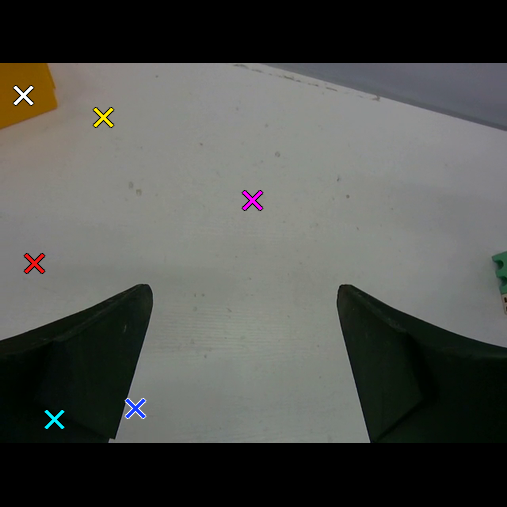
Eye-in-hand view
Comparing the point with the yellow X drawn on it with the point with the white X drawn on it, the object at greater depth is the point with the yellow X drawn on it.
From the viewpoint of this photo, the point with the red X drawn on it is 27.4 centimetres away.
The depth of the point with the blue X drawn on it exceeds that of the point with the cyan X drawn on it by 18.0 centimetres.
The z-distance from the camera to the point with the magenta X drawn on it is 36.8 centimetres.
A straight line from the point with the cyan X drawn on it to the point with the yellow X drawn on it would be 35.5 centimetres long.
